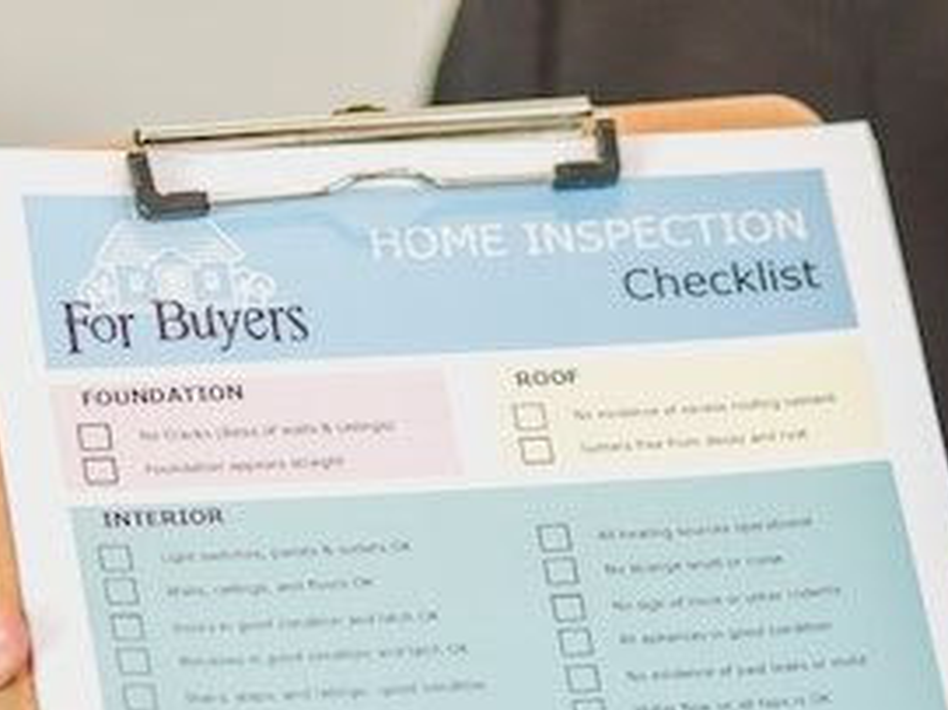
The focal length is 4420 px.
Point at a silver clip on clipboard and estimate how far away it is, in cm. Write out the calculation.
Position in the image: (386, 131)
Edges: (127, 166), (613, 134)
Size in pixels = √((613 − 127)² + (166 − 134)²) = 487 px
Physical size ≈ 11.6 cm
Depth = focal length × physical size / size in pixels = 4420 × 11.6 / 487 = 105.3 cm
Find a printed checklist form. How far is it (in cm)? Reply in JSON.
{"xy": [501, 578], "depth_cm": 101.4}
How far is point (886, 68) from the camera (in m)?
1.25
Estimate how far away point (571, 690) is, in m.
1.01
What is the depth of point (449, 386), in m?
1.03
